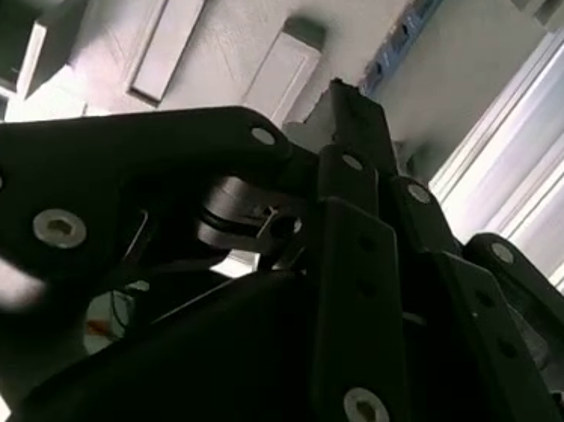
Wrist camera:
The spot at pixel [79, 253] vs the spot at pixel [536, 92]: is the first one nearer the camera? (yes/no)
yes

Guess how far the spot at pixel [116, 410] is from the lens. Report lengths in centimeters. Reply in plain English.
From the viewpoint of this photo, the spot at pixel [116, 410] is 6.4 cm away.

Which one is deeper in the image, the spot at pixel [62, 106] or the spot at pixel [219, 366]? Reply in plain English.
Of the spot at pixel [219, 366] and the spot at pixel [62, 106], the one sitting further away is the spot at pixel [62, 106].

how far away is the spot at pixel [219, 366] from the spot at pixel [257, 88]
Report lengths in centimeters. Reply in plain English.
The distance separating the spot at pixel [257, 88] and the spot at pixel [219, 366] is roughly 17.5 cm.

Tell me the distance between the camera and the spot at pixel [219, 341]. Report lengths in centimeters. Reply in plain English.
The spot at pixel [219, 341] appears at a camera distance of 7.7 cm.

